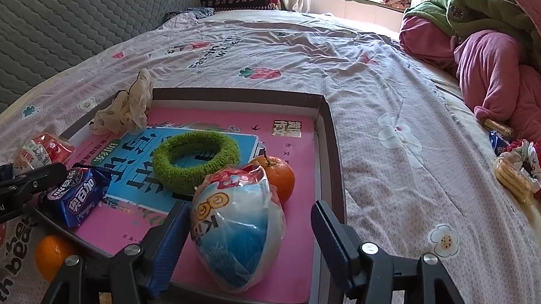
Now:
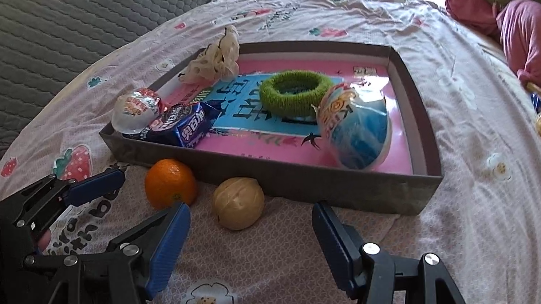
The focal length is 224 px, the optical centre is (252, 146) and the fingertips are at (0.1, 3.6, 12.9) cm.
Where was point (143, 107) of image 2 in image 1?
[30, 161]
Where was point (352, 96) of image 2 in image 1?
[223, 201]
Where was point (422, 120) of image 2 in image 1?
[337, 205]
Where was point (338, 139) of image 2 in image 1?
[201, 254]
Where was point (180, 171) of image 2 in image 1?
[61, 252]
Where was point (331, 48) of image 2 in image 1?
[252, 97]
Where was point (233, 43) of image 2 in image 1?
[143, 92]
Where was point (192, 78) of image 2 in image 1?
[100, 129]
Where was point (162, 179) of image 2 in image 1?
[45, 260]
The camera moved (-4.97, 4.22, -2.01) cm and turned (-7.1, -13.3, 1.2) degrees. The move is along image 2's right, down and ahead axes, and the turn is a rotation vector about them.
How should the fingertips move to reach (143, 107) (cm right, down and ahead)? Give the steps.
In image 1: (30, 161)
Lens distortion: too large to triangulate
Estimated depth ~ 19.8 cm
Right of the camera ~ -10.7 cm
Down from the camera ~ -3.8 cm
Offset = (right, down, depth) - fingertips = (-10.7, -3.8, 19.8) - (0.1, 3.6, 12.9) = (-10.8, -7.4, 6.9) cm
Would closing now pinch that exact spot? no
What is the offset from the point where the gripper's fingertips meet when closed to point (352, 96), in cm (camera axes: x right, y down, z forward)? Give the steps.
In image 1: (223, 201)
Lens distortion: too large to triangulate
Estimated depth ~ 12.2 cm
Right of the camera ~ 5.9 cm
Down from the camera ~ -3.0 cm
Offset = (right, down, depth) - fingertips = (5.9, -3.0, 12.2) - (0.1, 3.6, 12.9) = (5.8, -6.6, -0.7) cm
Would closing now pinch that exact spot? no
